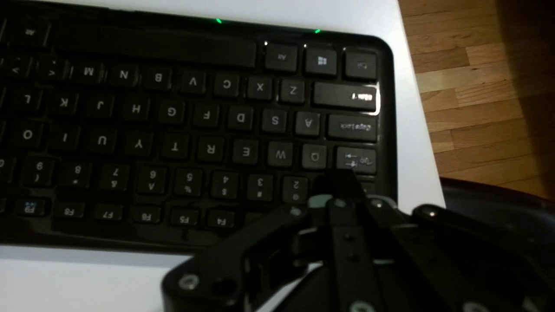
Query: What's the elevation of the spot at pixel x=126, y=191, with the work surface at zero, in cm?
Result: roughly 2.0 cm
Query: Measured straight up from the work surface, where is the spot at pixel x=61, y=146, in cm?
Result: roughly 1.9 cm
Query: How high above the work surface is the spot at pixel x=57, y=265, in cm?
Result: roughly 0.0 cm
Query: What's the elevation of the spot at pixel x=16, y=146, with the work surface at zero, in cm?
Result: roughly 1.9 cm
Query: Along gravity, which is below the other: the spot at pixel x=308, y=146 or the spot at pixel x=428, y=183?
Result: the spot at pixel x=428, y=183
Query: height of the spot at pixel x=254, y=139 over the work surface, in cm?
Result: roughly 2.0 cm
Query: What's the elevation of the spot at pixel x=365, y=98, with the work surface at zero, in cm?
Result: roughly 1.9 cm
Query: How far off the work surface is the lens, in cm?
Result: roughly 19.2 cm
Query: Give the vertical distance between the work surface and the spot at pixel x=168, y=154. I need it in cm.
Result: roughly 2.0 cm
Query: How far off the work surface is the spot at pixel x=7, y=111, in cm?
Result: roughly 1.5 cm
